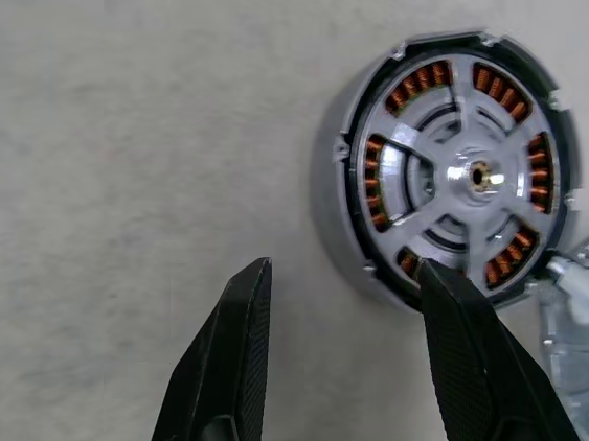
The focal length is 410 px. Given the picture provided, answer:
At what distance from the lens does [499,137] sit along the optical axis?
0.130 metres

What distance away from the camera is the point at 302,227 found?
0.128 metres

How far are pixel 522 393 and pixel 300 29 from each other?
122mm

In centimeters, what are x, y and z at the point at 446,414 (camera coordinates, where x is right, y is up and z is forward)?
(2.9, -3.8, 8.0)

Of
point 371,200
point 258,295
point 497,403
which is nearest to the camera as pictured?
point 497,403

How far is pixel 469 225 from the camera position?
4.98 inches

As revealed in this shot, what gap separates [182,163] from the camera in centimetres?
11.7

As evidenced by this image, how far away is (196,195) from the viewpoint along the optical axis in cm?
11.7

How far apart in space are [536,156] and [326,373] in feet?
0.322

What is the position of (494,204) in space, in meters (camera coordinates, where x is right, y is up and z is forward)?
(0.063, 0.005, 0.129)

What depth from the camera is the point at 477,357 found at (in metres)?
0.068

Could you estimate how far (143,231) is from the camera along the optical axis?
111 mm

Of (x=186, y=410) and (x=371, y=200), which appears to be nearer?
(x=186, y=410)

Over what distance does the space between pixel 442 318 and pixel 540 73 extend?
0.324 ft

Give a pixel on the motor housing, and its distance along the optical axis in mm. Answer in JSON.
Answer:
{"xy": [453, 176], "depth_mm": 123}

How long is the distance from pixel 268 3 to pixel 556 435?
0.441 feet

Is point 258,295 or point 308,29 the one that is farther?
point 308,29

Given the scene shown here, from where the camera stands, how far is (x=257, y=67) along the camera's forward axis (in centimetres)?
13.0

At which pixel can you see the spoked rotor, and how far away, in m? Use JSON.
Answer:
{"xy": [469, 148], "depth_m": 0.125}
